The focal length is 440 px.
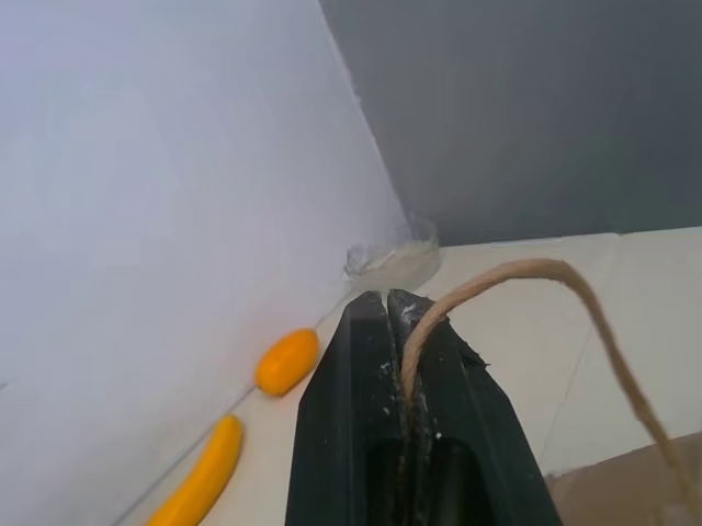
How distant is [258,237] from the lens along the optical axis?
62.7 centimetres

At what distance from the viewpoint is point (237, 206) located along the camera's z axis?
0.60 meters

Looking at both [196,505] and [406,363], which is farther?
[196,505]

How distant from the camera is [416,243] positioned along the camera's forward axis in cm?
75.3

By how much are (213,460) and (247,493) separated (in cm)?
5.3

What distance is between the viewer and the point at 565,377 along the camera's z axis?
0.38 metres

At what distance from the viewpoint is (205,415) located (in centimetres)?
56.8

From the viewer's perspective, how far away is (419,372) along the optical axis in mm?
64

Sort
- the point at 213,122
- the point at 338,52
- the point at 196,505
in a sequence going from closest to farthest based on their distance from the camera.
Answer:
the point at 196,505 → the point at 213,122 → the point at 338,52

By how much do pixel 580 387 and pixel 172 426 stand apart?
0.46m

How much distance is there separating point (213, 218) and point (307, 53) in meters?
0.33

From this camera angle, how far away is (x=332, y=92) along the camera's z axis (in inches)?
28.99

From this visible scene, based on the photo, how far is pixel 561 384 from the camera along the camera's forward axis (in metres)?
0.38

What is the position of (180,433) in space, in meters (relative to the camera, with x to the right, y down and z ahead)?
(-0.212, 0.212, 0.544)

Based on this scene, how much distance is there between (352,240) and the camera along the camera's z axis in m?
0.76

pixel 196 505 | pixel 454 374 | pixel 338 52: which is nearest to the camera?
pixel 454 374

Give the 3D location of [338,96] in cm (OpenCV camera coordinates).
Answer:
(-1.7, -29.3, 74.4)

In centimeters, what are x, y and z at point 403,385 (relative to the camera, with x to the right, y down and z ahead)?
(0.8, 1.7, 6.3)

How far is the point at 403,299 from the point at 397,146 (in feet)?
2.43

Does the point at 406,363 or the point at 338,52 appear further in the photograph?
the point at 338,52

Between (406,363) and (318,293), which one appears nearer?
(406,363)

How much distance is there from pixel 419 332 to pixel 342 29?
2.531ft

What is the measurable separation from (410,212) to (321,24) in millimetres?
364
